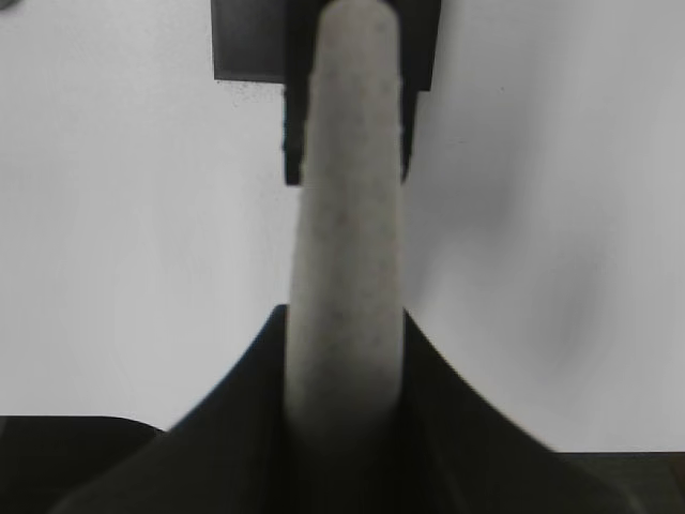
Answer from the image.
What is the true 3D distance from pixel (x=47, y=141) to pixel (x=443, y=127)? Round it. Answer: About 6 in.
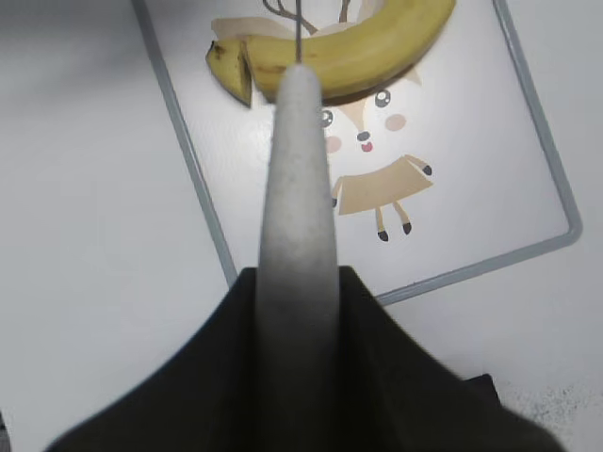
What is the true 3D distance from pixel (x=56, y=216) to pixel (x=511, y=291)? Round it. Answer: About 12 in.
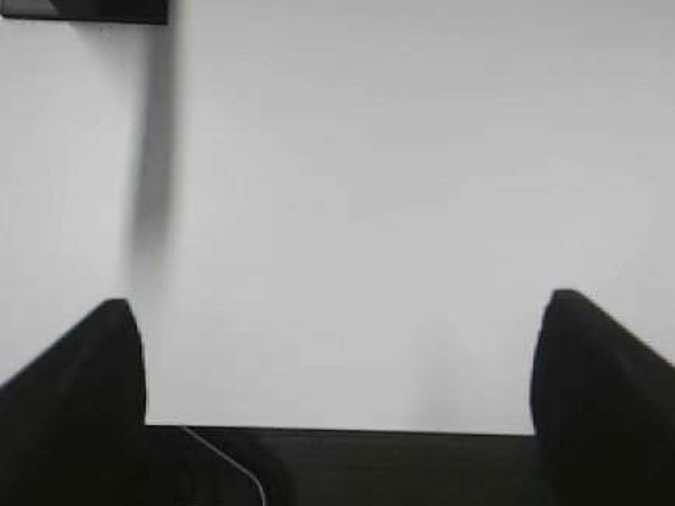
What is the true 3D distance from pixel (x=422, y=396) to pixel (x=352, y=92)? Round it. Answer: About 6 in.
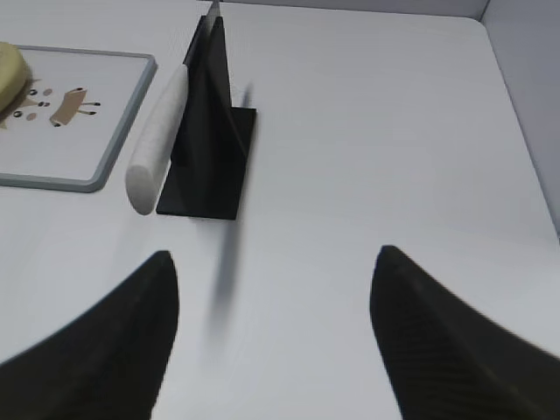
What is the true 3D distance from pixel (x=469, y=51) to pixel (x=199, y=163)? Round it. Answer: About 16 in.
